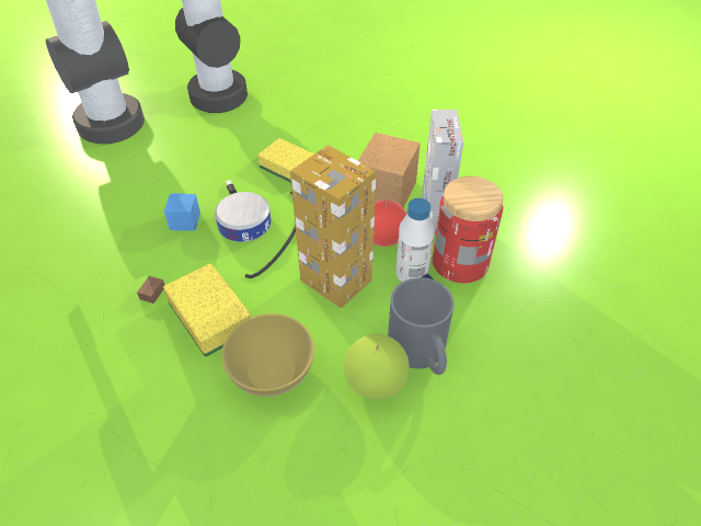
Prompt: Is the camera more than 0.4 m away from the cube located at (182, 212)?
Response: yep

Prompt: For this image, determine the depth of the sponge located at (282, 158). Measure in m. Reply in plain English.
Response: Looking through the camera, the sponge located at (282, 158) is about 1.044 m away.

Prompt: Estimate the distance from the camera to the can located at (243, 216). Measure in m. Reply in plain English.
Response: The distance from the camera to the can located at (243, 216) is 0.940 m.

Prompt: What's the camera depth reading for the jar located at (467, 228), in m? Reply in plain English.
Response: The estimated depth of the jar located at (467, 228) from the camera is 0.807 m.

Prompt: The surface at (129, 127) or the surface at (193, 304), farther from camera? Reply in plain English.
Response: Of the pair the surface at (129, 127) and the surface at (193, 304), the one farther out is the surface at (129, 127).

